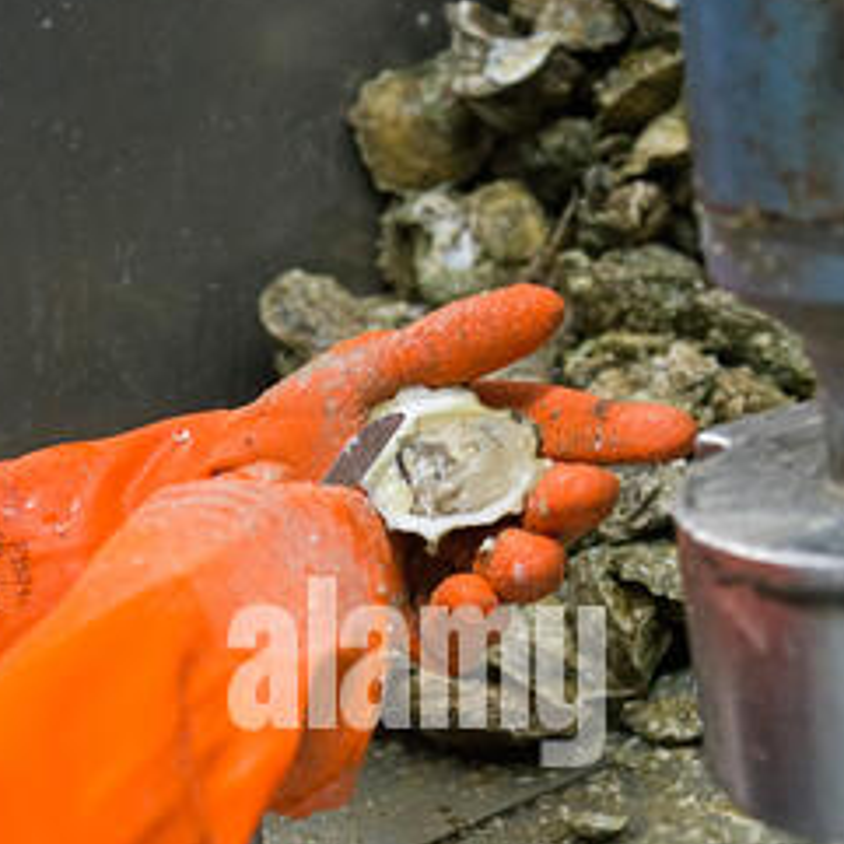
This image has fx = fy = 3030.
(1) how wide would u say the open oyster shell seen at [453, 464] is
Solution: Looks like 0.2 ft.
(2) What's the camera depth reading for the open oyster shell seen at [453, 464]?
Solution: Close to 4.2 ft.
